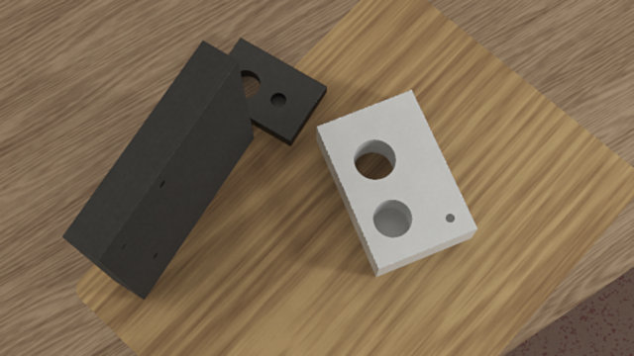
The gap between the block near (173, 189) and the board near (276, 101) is 1.0cm.
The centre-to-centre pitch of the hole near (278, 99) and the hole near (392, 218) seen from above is 16.3cm.
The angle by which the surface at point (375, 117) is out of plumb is 90 degrees.
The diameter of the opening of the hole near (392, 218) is 3.6cm.
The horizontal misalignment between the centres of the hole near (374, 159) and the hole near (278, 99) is 11.3cm.
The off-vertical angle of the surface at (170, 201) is 0 degrees.
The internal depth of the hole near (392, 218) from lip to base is 3.1cm.
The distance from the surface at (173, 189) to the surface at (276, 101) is 19.0cm.
